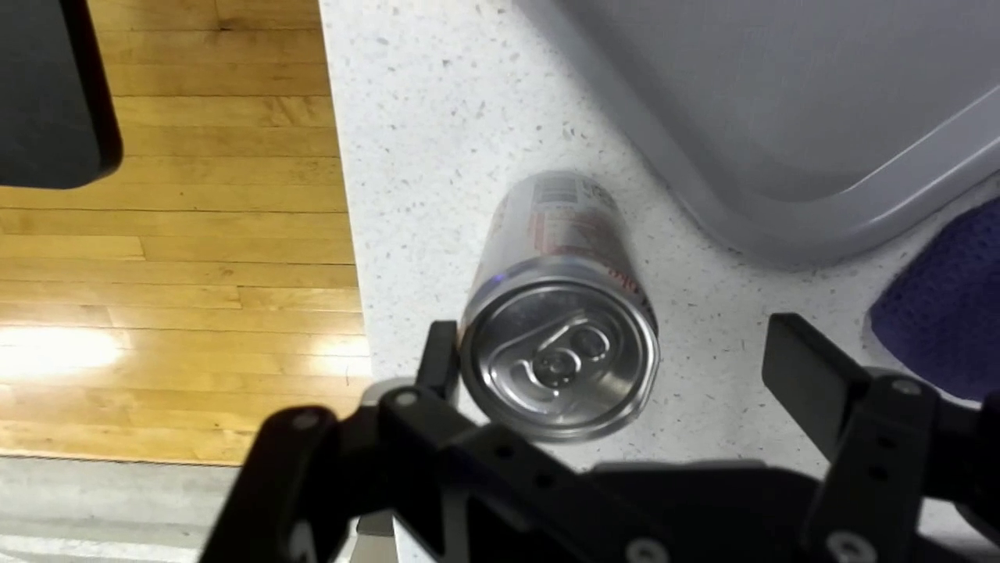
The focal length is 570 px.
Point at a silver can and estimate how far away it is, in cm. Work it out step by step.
Location: (560, 346)
Opposite edges: (466, 306), (650, 306)
Span in pixels = 650 - 466 = 184 px
Actual span ≈ 4.9 cm
Distance from the camera = focal length · actual span / span in pixels = 570 · 4.9 / 184 = 15.2 cm
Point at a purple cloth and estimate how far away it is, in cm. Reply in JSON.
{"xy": [935, 311], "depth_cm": 22.6}
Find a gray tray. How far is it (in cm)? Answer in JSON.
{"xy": [807, 110], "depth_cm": 21.8}
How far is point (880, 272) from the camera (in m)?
0.242
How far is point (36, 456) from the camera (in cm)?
161.2
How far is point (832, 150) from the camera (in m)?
0.224
